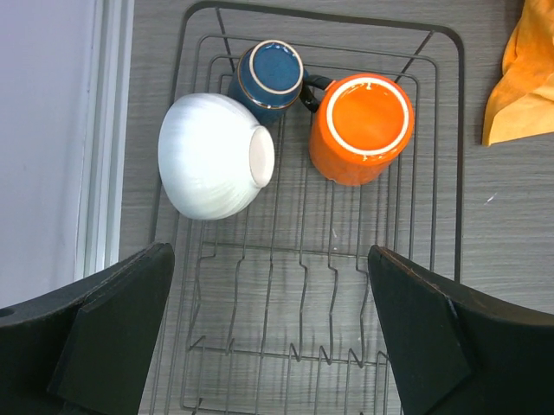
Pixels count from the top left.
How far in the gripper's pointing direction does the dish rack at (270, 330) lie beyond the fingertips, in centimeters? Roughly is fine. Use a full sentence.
The gripper's remaining advance to be level with the dish rack at (270, 330) is 5 centimeters.
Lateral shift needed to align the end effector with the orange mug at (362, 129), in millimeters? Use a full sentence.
The arm's lateral step to align the jaws with the orange mug at (362, 129) is 76 millimeters to the right.
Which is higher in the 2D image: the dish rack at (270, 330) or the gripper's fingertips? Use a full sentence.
In the 2D image, the gripper's fingertips appear higher than the dish rack at (270, 330).
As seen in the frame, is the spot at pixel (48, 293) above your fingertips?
No.
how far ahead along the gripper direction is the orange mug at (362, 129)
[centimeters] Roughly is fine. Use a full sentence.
The along-axis distance from the fingertips to the orange mug at (362, 129) works out to 15 centimeters.
